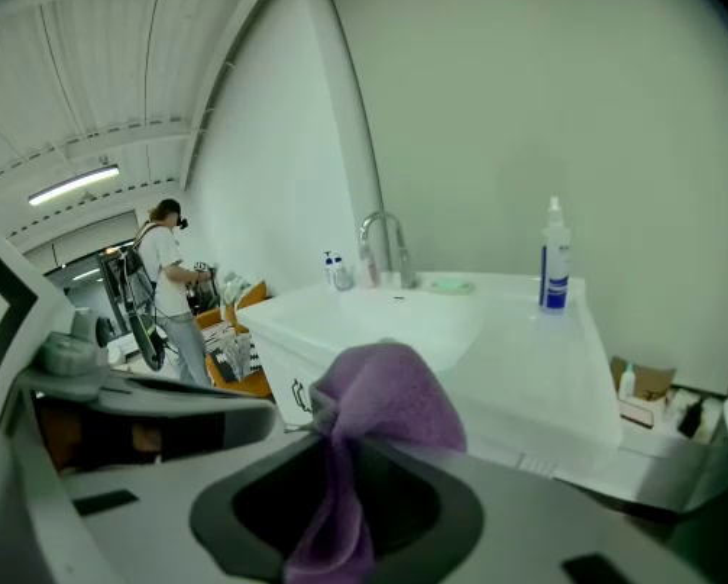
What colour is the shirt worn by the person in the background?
White
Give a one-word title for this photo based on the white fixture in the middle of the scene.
Sink
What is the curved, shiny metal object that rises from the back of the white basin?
It is a faucet.
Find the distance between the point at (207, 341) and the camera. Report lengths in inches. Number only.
65.3
